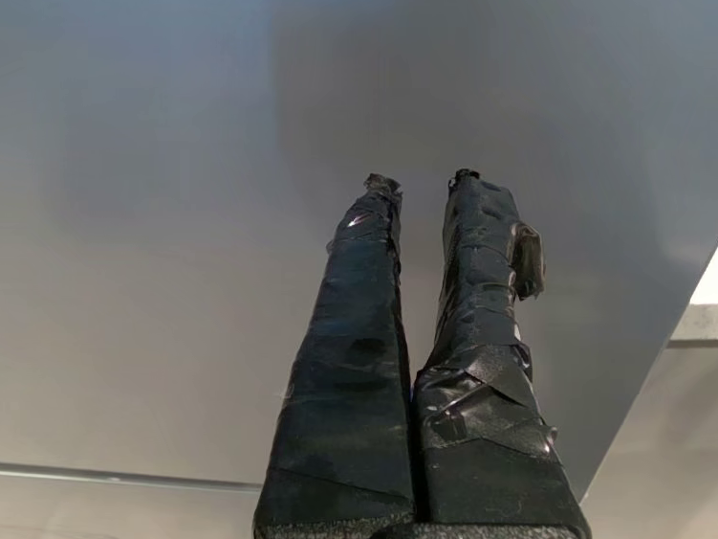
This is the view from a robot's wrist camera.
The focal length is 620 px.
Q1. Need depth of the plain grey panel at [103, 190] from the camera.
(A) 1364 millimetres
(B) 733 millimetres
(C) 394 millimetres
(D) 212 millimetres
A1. (D)

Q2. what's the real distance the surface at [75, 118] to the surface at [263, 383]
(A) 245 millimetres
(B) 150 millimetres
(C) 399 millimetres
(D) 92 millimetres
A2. (B)

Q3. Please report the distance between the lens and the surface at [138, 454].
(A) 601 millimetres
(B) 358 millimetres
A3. (B)

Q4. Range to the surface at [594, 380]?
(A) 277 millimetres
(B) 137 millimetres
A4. (A)

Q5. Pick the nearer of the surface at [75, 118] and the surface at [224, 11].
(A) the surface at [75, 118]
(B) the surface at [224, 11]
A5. (B)

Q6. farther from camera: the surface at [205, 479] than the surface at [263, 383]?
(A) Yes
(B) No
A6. (A)

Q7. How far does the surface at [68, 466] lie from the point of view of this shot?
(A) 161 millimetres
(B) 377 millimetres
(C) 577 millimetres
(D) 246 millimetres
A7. (B)

